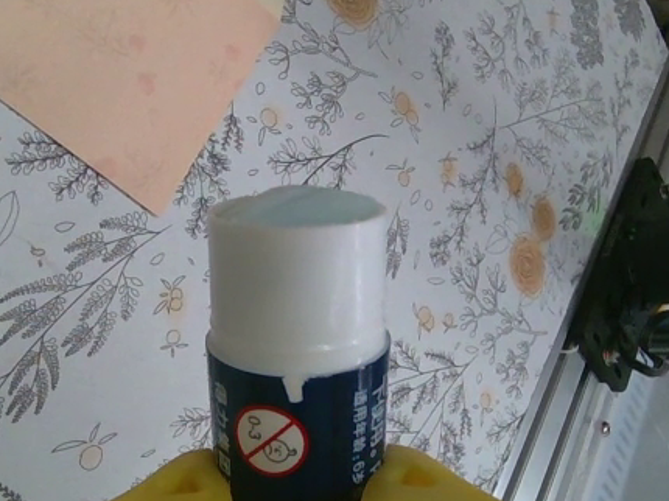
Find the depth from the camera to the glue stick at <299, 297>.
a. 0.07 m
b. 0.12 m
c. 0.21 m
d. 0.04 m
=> a
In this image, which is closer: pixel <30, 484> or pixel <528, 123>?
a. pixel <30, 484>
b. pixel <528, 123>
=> a
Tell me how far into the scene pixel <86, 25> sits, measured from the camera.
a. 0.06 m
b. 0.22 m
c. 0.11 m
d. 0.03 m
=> b
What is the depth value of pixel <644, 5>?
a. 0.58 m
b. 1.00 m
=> a
